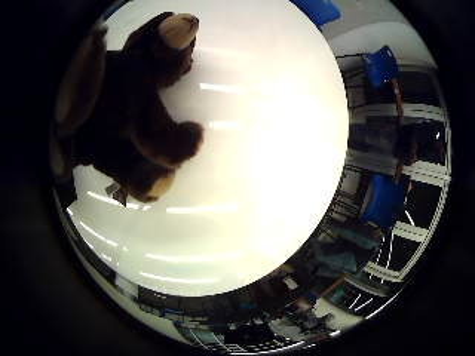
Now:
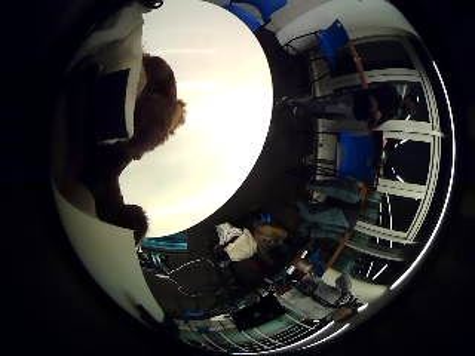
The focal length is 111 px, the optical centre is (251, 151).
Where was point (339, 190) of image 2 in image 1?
[358, 235]
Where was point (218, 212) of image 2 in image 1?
hidden
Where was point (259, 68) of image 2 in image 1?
[341, 108]
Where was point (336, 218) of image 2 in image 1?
[346, 261]
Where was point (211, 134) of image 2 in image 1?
[264, 229]
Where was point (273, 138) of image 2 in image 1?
hidden
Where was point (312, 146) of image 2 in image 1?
hidden
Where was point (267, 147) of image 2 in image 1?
hidden
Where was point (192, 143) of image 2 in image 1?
[230, 244]
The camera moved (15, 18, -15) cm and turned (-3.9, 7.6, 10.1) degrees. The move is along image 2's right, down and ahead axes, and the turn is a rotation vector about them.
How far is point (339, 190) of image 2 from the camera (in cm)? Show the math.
In image 1: (358, 235)
Lens distortion: too large to triangulate
Depth ≈ 90.1 cm
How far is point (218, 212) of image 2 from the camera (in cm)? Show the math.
In image 1: hidden, so can't triangulate
Depth ≈ 111.3 cm
